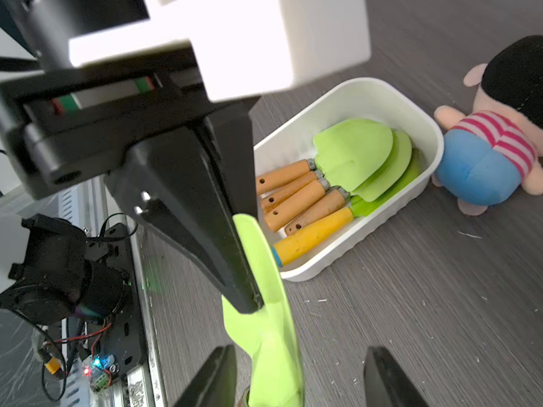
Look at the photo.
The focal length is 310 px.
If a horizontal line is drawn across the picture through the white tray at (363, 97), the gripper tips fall below it.
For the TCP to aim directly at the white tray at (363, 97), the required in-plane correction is 7.1 cm right and 0.0 cm up.
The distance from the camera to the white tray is 40.7 cm.
